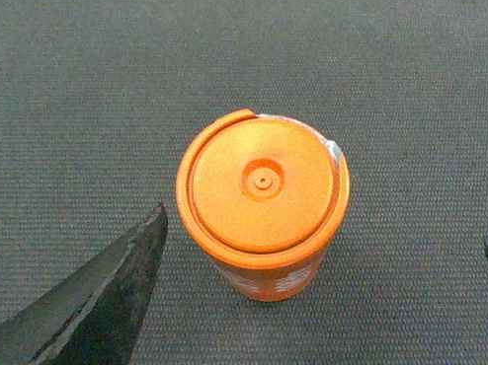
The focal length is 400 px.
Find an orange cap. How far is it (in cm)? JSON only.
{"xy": [262, 201], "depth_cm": 9.9}
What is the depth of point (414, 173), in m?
0.20
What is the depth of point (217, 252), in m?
0.09
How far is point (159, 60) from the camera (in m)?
0.23
